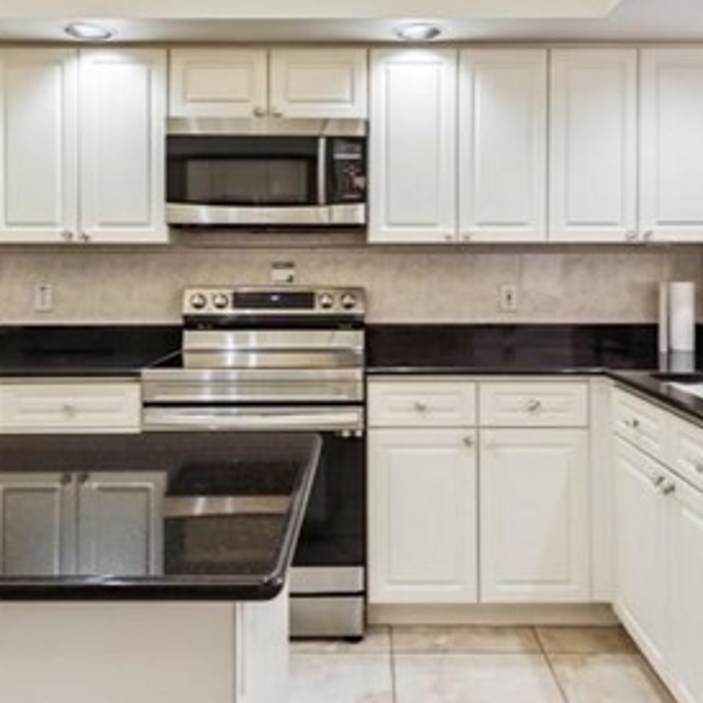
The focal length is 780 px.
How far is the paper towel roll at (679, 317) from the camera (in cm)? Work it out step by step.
Edges: (678, 280), (677, 353)
Actual size: about 30.2 cm
Size in the image = sqrt((678 - 677)^2 + (353 - 280)^2) = 73 px
Depth = focal length * actual size / size in the image = 780 * 30.2 / 73 = 322.7 cm
